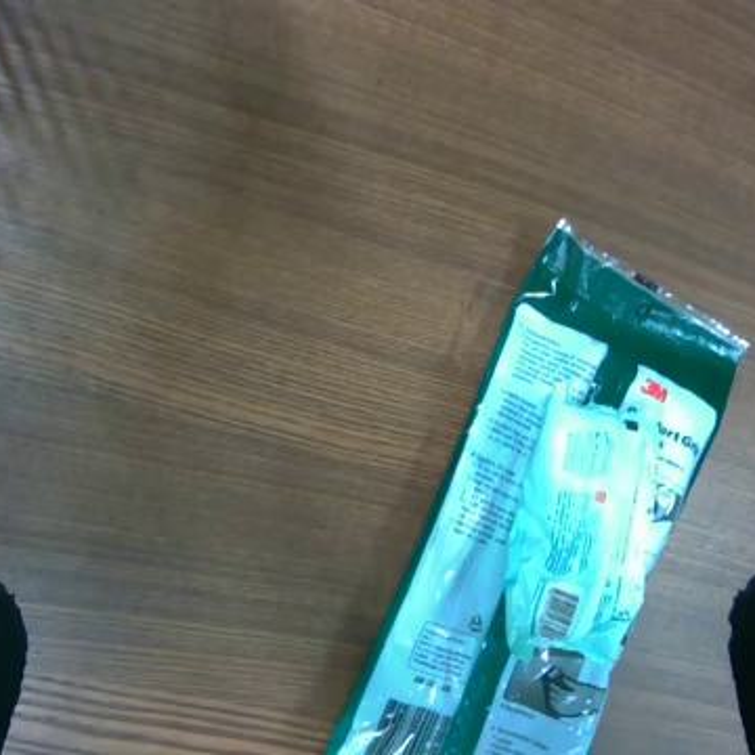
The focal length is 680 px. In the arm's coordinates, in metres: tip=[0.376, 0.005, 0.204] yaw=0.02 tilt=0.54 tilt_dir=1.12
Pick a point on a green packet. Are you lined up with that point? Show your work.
Green packet: at (454, 695)
Spot straight below the gripper: (249, 463)
Error right in the picture ~ 0.094 m
Error up in the picture ~ -0.108 m
Picture right, in the arm's axes = (cos(yaw), sin(yaw)) = (cos(0.02), sin(0.02)) = (1.000, 0.020)
Picture up, in the arm's axes = (-sin(yaw), cos(yaw)) = (-0.020, 1.000)
Move = error right * picture right + error up * picture up = 0.094 * (1.000, 0.020) + (-0.108) * (-0.020, 1.000) = (0.096, -0.106) m
Target = tip + move = (0.376, 0.005) + (0.096, -0.106) = (0.472, -0.101) m
Distance to move = sqrt(0.096**2 + (-0.106)**2) = 0.143 m
Lined up (within 0.02 m)? 0.143 >= 0.02, so no
